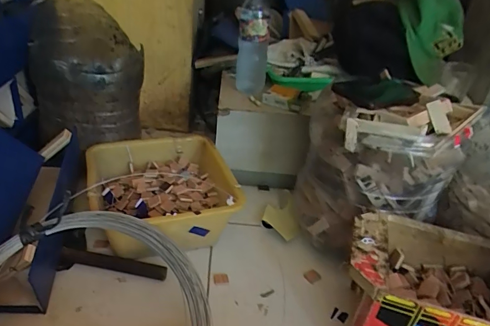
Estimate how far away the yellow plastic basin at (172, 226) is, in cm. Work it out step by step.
Edges: (86, 184), (239, 184)
Real span: about 30.9 cm
Span in pixels = 239 - 86 = 153 px
Focal length: about 380 px
Depth = focal length * real span / span in pixels = 380 * 30.9 / 153 = 76.7 cm
